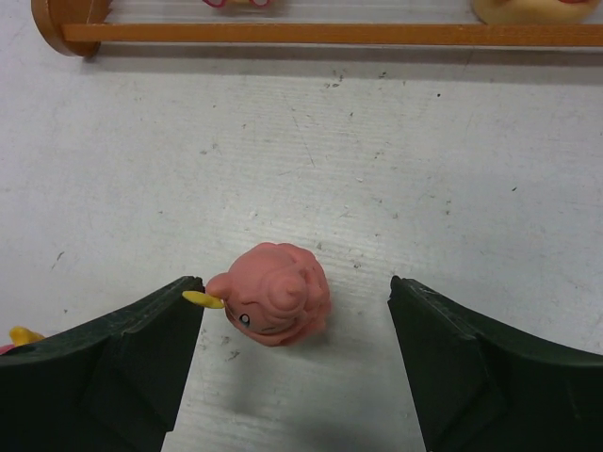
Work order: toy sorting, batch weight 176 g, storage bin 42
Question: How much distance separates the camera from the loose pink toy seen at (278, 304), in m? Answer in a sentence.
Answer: The estimated depth of the loose pink toy seen at (278, 304) from the camera is 0.107 metres.

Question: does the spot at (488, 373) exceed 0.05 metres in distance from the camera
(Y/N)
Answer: Y

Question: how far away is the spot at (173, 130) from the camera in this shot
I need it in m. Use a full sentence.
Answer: The distance from the camera to the spot at (173, 130) comes out to 0.211 metres.

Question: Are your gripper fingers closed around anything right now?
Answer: No, they're open.

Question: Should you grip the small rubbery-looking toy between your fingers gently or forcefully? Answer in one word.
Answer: Gently

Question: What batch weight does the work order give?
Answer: 176 g

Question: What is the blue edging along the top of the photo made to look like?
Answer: It's orange-brown, like wood, not blue.

